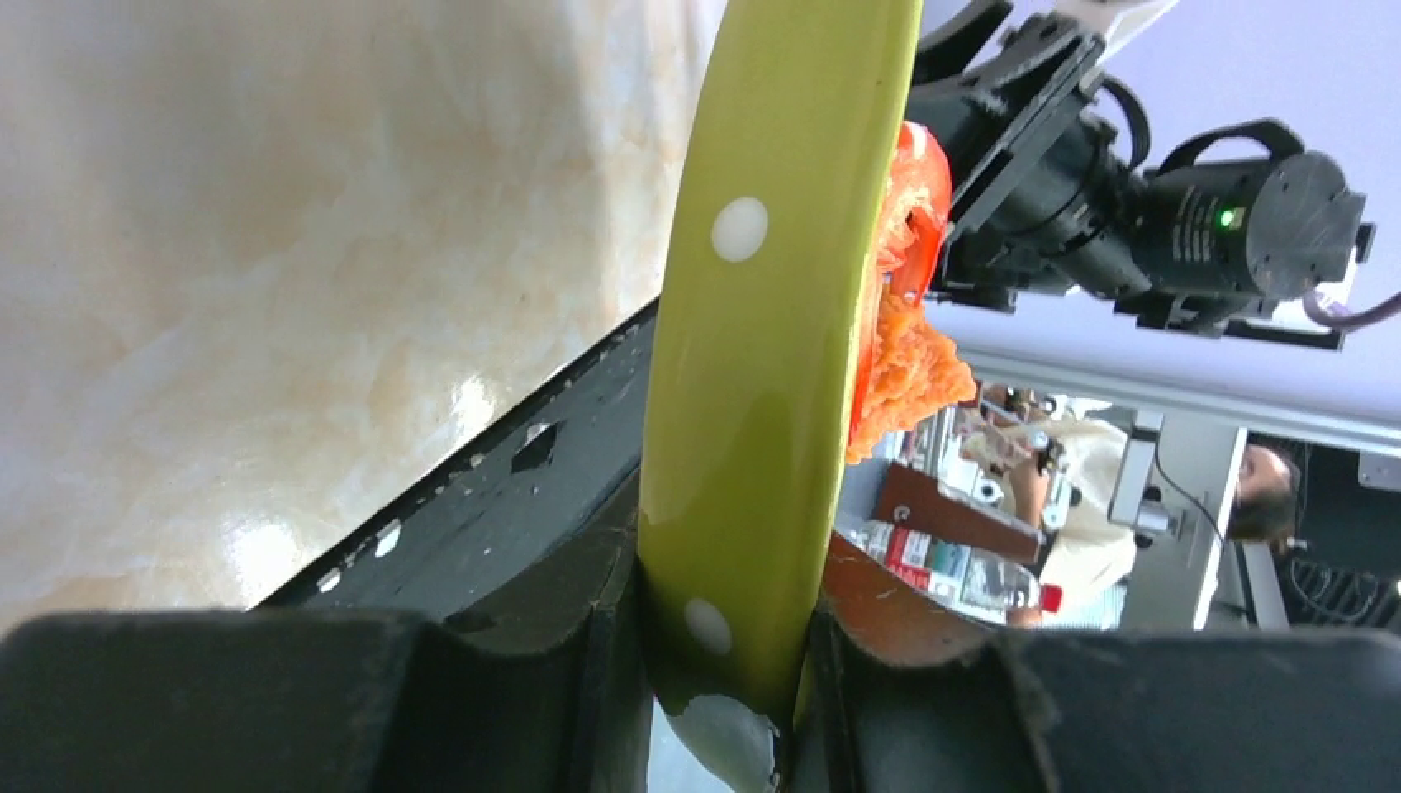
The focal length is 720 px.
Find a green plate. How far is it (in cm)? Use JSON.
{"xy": [800, 111], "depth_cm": 7.7}
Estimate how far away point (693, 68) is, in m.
0.287
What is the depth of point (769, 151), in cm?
7.8
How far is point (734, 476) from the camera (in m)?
0.084
